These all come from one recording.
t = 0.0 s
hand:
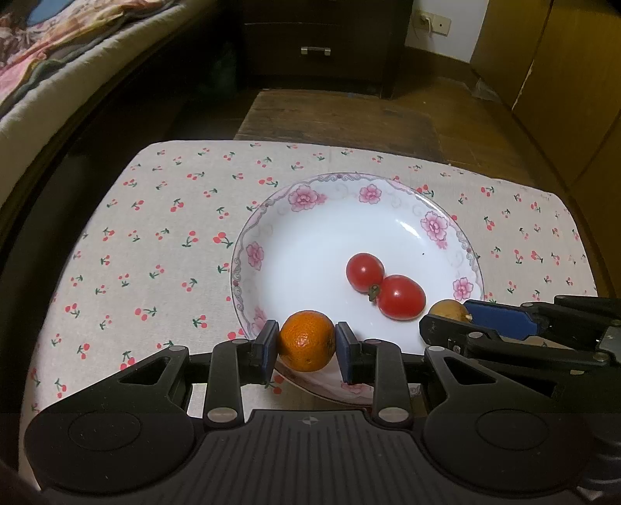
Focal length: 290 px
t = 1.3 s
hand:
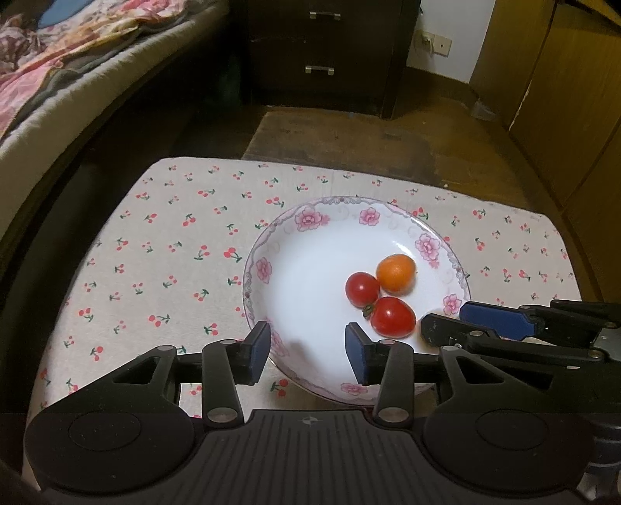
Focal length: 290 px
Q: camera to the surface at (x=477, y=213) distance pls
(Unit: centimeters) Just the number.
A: 30.8
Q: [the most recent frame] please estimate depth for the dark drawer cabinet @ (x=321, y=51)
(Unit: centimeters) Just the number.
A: 73.8
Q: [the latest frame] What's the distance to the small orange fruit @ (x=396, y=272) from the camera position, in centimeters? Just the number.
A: 22.4
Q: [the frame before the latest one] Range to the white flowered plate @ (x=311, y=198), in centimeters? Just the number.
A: 24.3
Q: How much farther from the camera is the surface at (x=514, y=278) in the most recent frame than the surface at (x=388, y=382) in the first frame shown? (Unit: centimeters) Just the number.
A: 19.3
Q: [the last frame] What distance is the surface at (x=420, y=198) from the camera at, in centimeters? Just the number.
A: 31.2
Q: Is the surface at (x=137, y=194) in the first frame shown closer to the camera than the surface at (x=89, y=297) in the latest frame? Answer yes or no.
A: No.
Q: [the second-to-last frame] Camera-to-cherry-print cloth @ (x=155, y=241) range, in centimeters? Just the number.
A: 23.7
